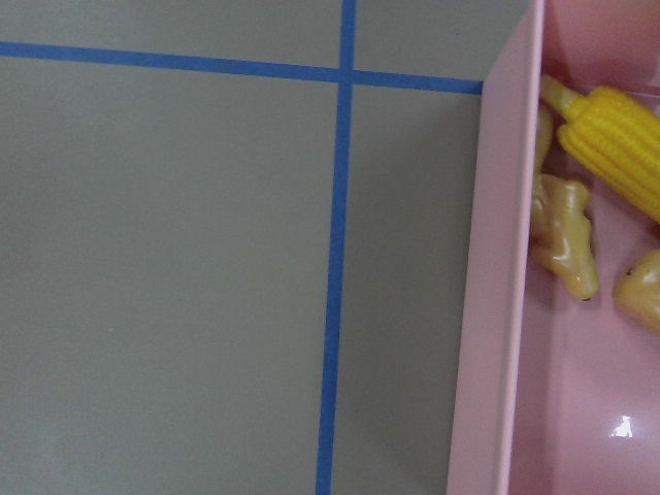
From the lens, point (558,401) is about 0.319 m away.
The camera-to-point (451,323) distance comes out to 0.323 m.
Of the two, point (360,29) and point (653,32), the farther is point (360,29).
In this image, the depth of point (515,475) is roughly 0.315 m.
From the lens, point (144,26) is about 0.323 m away.
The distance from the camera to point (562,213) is 0.302 m.
